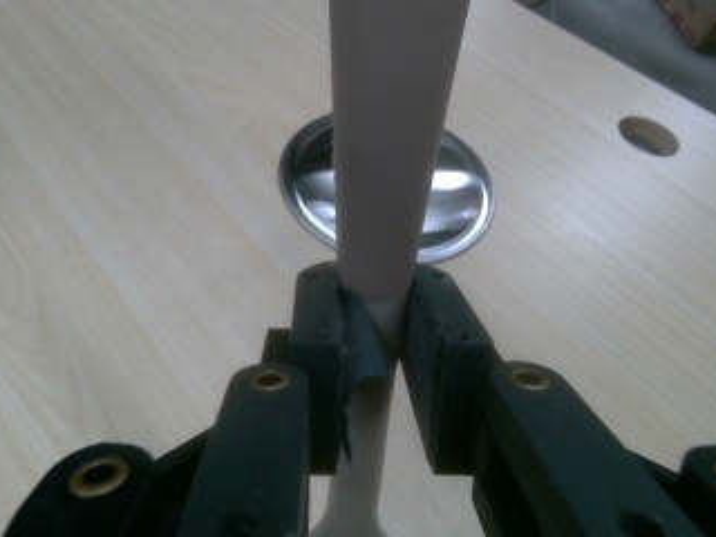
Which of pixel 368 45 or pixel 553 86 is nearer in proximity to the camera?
pixel 368 45

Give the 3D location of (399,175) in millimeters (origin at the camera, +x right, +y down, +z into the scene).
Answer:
(6, -14, 73)

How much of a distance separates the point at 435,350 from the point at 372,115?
3.7cm

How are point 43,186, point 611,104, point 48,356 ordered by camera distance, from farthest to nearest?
point 611,104 > point 43,186 > point 48,356

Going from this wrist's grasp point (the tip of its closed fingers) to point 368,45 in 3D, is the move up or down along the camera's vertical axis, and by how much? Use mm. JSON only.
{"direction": "up", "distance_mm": 34}

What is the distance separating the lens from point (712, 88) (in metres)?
1.486

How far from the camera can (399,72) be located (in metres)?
0.062

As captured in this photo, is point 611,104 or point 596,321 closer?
point 596,321

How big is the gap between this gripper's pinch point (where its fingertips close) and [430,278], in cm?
2.3

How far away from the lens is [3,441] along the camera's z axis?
0.676ft

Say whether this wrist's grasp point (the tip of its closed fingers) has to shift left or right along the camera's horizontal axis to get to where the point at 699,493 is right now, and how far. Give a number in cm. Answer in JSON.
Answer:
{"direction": "right", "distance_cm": 3.8}

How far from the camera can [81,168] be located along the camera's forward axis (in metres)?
0.296

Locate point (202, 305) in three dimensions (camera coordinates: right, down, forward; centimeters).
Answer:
(-8.5, 2.0, 25.9)

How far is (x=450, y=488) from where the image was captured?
0.228 m

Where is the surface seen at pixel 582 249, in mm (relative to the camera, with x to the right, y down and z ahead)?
(145, -12, 325)

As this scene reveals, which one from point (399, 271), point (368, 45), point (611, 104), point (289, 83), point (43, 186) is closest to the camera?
point (368, 45)

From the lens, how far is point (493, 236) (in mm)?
319

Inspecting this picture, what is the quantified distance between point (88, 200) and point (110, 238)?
0.034 m

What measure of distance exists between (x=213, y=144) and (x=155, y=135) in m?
0.040

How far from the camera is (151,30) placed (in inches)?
15.16

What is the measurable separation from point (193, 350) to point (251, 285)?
0.048m

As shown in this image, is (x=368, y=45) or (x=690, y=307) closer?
(x=368, y=45)

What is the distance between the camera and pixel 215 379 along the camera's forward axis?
9.37 inches

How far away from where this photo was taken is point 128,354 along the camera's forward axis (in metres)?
0.237

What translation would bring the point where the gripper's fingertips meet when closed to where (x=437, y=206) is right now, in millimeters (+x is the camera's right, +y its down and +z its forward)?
(50, -46, 206)

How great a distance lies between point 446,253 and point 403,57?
0.807 feet
